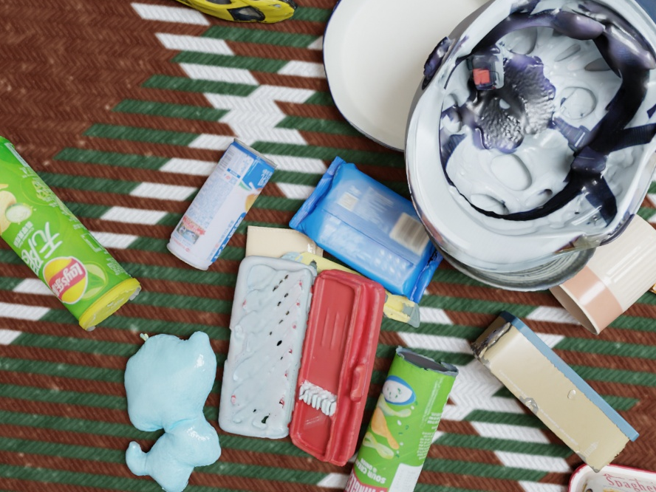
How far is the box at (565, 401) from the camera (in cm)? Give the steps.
Endpoints: (487, 327), (618, 454)
Real span ≈ 18.5 cm
Apparent span = √((618 - 487)² + (454 - 327)²) = 182 px
Focal length ≈ 680 px
Distance from the camera = focal length × real span / apparent span = 680 × 18.5 / 182 = 69.1 cm
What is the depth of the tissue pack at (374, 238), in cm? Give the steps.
Endpoints: (311, 192), (434, 272)
Real span ≈ 15.2 cm
Apparent span = √((434 - 311)² + (272 - 192)²) = 147 px
Distance from the camera = focal length × real span / apparent span = 680 × 15.2 / 147 = 70.3 cm
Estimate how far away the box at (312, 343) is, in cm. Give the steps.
Endpoints: (345, 271), (309, 453)
Real span ≈ 19.2 cm
Apparent span = √((345 - 309)² + (453 - 271)²) = 186 px
Distance from the camera = focal length × real span / apparent span = 680 × 19.2 / 186 = 70.2 cm
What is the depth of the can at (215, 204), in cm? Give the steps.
Endpoints: (256, 151), (183, 261)
Real span ≈ 13.9 cm
Apparent span = √((256 - 183)² + (261 - 151)²) = 132 px
Distance from the camera = focal length × real span / apparent span = 680 × 13.9 / 132 = 71.6 cm
